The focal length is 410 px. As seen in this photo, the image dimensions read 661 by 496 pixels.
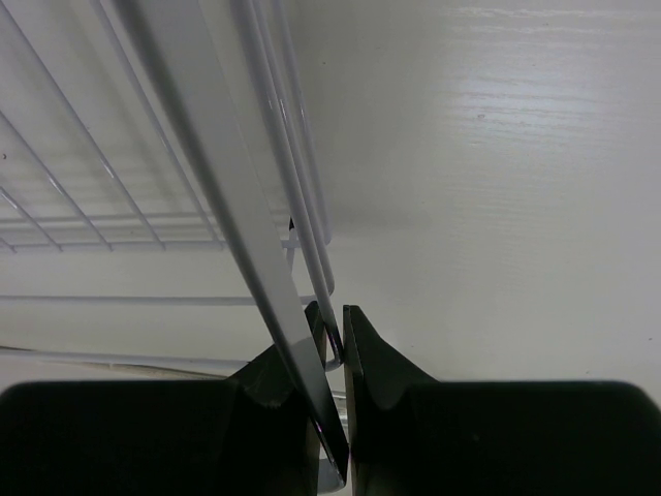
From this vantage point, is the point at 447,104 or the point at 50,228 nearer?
the point at 447,104

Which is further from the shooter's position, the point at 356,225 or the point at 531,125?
the point at 356,225

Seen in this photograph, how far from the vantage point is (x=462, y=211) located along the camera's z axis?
183 millimetres

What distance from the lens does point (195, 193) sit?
0.20 metres

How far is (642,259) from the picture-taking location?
190mm

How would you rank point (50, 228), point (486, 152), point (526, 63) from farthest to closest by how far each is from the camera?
point (50, 228) > point (486, 152) > point (526, 63)

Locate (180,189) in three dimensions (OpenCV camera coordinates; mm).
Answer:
(-76, -30, 194)

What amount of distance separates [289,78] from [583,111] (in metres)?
0.10

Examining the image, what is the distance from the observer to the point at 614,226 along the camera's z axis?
0.18 m

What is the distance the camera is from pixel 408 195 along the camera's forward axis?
18.0 cm

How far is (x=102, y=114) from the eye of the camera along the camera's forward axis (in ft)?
0.55

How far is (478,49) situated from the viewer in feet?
0.43

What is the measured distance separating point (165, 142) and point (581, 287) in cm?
21.4

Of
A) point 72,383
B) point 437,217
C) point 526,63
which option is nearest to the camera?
point 72,383

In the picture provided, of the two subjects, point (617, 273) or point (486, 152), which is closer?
point (486, 152)

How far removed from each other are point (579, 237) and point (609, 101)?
0.07 m

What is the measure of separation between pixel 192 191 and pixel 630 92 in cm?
18.0

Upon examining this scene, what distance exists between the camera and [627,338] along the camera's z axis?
23.6cm

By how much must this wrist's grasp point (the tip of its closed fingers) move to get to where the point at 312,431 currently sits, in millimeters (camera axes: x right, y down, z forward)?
(-4, 24, -46)

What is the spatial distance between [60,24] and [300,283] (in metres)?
0.15

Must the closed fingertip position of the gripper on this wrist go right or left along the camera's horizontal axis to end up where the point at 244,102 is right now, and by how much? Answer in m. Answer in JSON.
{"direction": "left", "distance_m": 0.032}

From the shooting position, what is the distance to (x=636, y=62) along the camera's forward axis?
12.9 cm

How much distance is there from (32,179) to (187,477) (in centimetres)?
22.8

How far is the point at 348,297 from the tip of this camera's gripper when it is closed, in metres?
0.09

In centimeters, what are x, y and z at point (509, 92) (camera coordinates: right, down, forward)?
(6.0, -5.6, 14.1)

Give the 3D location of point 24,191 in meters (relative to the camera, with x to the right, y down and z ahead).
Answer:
(-0.163, -0.032, 0.209)

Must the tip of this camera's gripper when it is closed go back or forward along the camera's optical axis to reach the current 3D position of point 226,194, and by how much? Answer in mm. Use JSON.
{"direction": "back", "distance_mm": 93}
